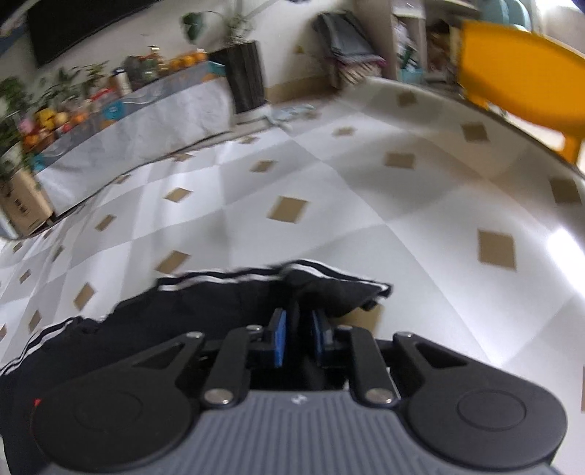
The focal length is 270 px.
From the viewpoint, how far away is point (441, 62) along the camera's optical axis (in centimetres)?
154.9

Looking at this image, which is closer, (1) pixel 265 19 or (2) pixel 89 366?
(2) pixel 89 366

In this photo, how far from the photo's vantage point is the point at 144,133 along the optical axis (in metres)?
1.167

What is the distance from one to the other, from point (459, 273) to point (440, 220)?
7.2 cm

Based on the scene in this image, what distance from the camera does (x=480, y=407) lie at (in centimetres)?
4.5

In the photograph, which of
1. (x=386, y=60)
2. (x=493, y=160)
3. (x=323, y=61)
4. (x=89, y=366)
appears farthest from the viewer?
(x=323, y=61)

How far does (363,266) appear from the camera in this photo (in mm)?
243

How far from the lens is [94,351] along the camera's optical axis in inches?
8.17

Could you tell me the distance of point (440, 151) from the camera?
353mm

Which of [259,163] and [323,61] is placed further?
[323,61]

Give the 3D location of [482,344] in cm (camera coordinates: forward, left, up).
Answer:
(16.8, -14.4, -7.1)

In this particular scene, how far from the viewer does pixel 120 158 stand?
118.1 cm

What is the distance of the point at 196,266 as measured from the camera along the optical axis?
1.061 ft

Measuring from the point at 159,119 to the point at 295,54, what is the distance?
965mm

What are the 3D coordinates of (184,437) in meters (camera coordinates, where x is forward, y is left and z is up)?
(0.041, 0.023, -0.037)

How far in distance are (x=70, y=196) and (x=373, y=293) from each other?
5.579ft

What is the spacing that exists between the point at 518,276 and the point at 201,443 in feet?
0.908

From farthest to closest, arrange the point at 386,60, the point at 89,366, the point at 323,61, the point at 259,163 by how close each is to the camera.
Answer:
the point at 323,61 → the point at 386,60 → the point at 259,163 → the point at 89,366

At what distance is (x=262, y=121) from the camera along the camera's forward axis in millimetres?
1358

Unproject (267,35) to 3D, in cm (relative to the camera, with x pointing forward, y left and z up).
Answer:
(129.1, 19.0, 135.4)

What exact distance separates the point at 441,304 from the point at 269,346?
0.172 metres

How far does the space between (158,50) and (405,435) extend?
180.3 centimetres

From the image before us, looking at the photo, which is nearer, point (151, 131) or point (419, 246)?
point (419, 246)
